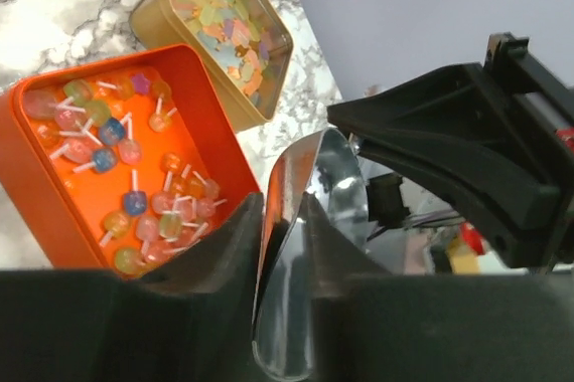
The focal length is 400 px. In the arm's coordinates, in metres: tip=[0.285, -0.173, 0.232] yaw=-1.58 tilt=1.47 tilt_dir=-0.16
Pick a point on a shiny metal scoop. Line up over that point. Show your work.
Shiny metal scoop: at (318, 166)
Where the gripper would land: (282, 201)
Error right in the image ≈ 0.012 m
Error up in the image ≈ 0.018 m
Image right, in the arm's axes = (cos(yaw), sin(yaw)) = (cos(-1.58), sin(-1.58)) = (-0.009, -1.000)
Image up, in the arm's axes = (-sin(yaw), cos(yaw)) = (1.000, -0.009)
Move = error right × image right + error up × image up = 0.012 × (-0.009, -1.000) + 0.018 × (1.000, -0.009) = (0.018, -0.012) m
New position = tip + move = (0.285, -0.173) + (0.018, -0.012) = (0.303, -0.185) m
Distance to move = √(0.018² + (-0.012)²) = 0.022 m
Lined up before moving (within 0.02 m)? 0.022 ≥ 0.02, so no
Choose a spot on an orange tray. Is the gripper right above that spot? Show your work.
Orange tray: at (62, 204)
Where the gripper would land: (282, 201)
Error right in the image ≈ -0.004 m
Error up in the image ≈ 0.035 m
Image right, in the arm's axes = (cos(yaw), sin(yaw)) = (cos(-1.58), sin(-1.58)) = (-0.009, -1.000)
Image up, in the arm's axes = (-sin(yaw), cos(yaw)) = (1.000, -0.009)
Move = error right × image right + error up × image up = -0.004 × (-0.009, -1.000) + 0.035 × (1.000, -0.009) = (0.035, 0.004) m
New position = tip + move = (0.285, -0.173) + (0.035, 0.004) = (0.320, -0.169) m
Distance to move = √(0.035² + 0.004²) = 0.035 m
Lined up (within 0.02 m)? 0.035 ≥ 0.02, so no
